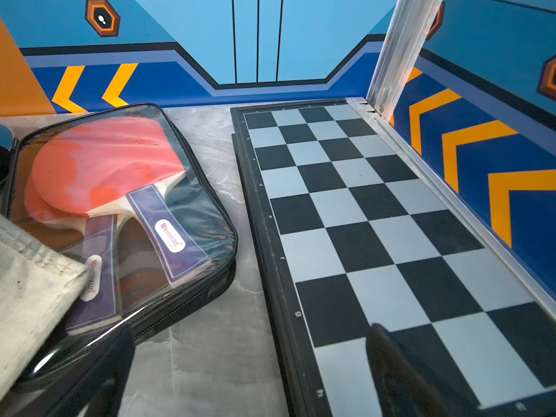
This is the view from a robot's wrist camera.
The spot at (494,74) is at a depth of 30.1 cm.
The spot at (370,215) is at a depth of 20.0 cm.
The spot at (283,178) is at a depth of 22.3 cm.
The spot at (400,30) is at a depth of 39.4 cm.
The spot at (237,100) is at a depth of 43.2 cm.
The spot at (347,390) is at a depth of 12.3 cm.
